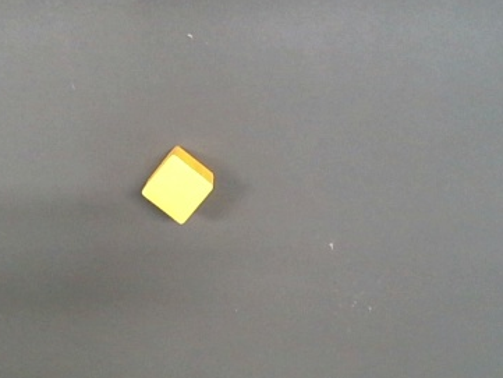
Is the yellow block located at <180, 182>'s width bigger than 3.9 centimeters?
Yes.
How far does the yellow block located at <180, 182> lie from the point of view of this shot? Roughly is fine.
50 centimeters.
